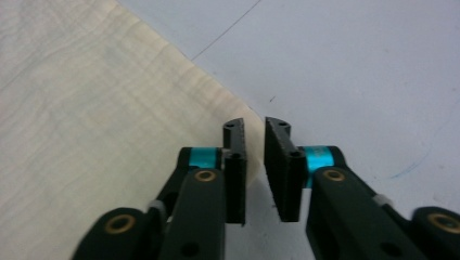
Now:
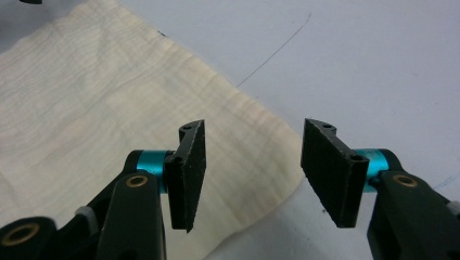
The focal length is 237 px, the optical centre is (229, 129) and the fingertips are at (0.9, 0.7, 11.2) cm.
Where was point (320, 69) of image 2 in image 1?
[286, 42]
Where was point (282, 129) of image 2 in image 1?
[241, 111]
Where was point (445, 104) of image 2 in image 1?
[414, 85]
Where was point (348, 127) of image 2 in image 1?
[314, 108]
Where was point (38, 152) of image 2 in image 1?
out of view
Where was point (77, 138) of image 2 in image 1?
out of view
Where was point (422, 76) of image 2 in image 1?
[394, 53]
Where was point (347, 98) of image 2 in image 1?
[314, 75]
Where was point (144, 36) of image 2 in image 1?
out of view
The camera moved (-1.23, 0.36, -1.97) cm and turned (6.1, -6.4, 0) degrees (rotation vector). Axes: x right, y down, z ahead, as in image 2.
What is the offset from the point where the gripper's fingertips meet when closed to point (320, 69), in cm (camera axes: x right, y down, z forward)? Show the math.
Same point in image 1: (286, 42)
Lens distortion: small
With the camera's turn undone = (286, 42) rotated by (-6.1, 6.4, 0) degrees = (313, 67)
Disparity in x = 313 - 320 = -7 px, too small to triangulate
Estimated depth: about 16.5 cm
Right of the camera = (x - centre x) * depth / focal length = (320 - 229) * 16.5 / 237 = 6.3 cm
Down from the camera = (y - centre y) * depth / focal length = (69 - 129) * 16.5 / 237 = -4.2 cm
From the fingertips = (right, down, depth) - fingertips = (6.3, -4.2, 16.5) - (0.9, 0.7, 11.2) = (5.4, -4.9, 5.3) cm
Between the fingers? no
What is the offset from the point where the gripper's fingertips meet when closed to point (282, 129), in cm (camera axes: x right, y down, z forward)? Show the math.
Same point in image 1: (241, 111)
Lens distortion: small
With the camera's turn undone = (241, 111) rotated by (-6.1, 6.4, 0) degrees = (268, 136)
Disparity in x = 268 - 282 = -14 px
Pixels from centre = 268 - 229 = 39 px
Depth = (focal length * move right - pixels from centre * move ahead) / disparity = (237 * (-1.23) - 39 * (-1.97)) / (-14) = (-291.51 - (-76.83)) / (-14) = -214.68 / (-14) = 15.3 cm
Right of the camera = (x - centre x) * depth / focal length = (282 - 229) * 15.3 / 237 = 3.4 cm
Down from the camera = (y - centre y) * depth / focal length = (129 - 129) * 15.3 / 237 = 0.0 cm
From the fingertips = (right, down, depth) - fingertips = (3.4, 0.0, 15.3) - (0.9, 0.7, 11.2) = (2.5, -0.7, 4.1) cm
Between the fingers? no
